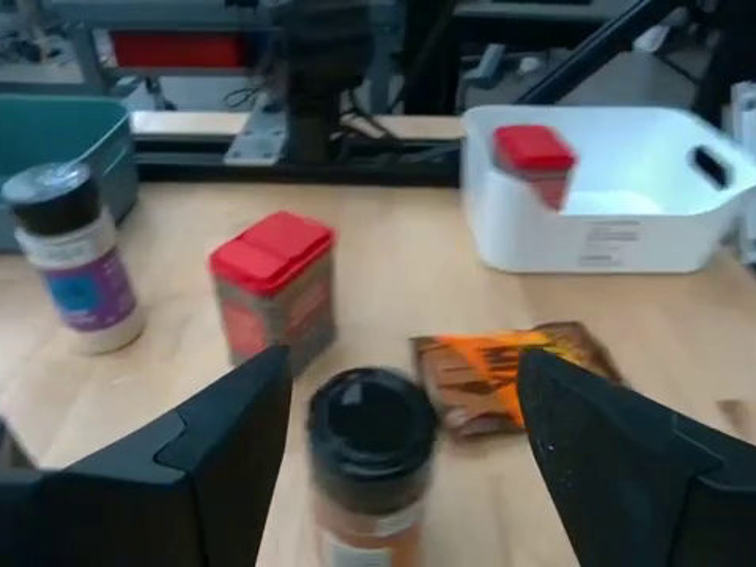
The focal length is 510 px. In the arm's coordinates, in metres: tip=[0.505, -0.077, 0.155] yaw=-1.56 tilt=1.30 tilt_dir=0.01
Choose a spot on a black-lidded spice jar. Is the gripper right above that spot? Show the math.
Black-lidded spice jar: pixel (370, 441)
Where the gripper would land: below the picture
Offset right in the picture ≈ -0.006 m
Offset up in the picture ≈ 0.022 m
Picture right, in the arm's axes = (cos(yaw), sin(yaw)) = (cos(-1.56), sin(-1.56)) = (0.011, -1.000)
Picture up, in the arm's axes = (-sin(yaw), cos(yaw)) = (1.000, 0.011)
Move = offset right × picture right + offset up × picture up = -0.006 × (0.011, -1.000) + 0.022 × (1.000, 0.011) = (0.022, 0.006) m
Goal = tip + move = (0.505, -0.077) + (0.022, 0.006) = (0.527, -0.071) m
Distance to move = √(0.022² + 0.006²) = 0.023 m
Lined up (within 0.02 m)? 0.023 ≥ 0.02, so no
